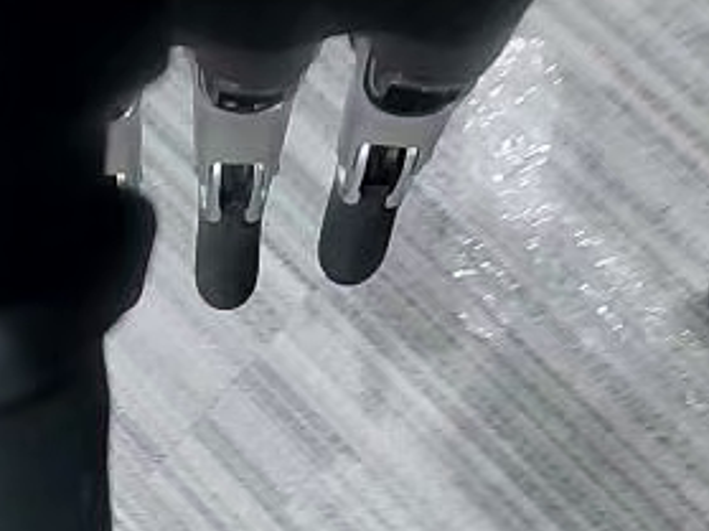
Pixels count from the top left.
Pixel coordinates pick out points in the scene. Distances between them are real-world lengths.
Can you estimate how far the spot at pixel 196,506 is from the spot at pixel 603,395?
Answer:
32.9 cm
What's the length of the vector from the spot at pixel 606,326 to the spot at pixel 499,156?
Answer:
14.3 cm
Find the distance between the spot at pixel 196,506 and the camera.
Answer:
63.6 cm
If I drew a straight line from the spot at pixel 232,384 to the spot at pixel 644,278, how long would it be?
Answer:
30.8 cm
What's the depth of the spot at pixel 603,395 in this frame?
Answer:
59.2 cm
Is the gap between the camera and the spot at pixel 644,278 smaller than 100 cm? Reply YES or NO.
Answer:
YES
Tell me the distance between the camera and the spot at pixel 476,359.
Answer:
61.1 cm
